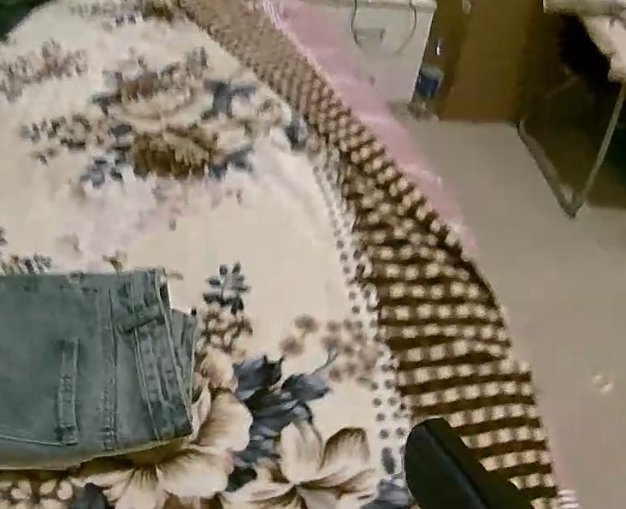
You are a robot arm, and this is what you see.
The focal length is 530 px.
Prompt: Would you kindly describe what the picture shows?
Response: A folded pair of grey-blue jeans lies on a cream floral blanket with a brown checked border, with a dark gripper tip at the bottom edge and a pale floor and some furniture beyond.

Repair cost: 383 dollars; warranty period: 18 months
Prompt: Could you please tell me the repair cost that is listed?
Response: 383 dollars

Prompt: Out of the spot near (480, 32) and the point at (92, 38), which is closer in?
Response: the point at (92, 38)

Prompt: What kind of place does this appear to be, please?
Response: A bedroom

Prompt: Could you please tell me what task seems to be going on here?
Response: Folding or handling clothes

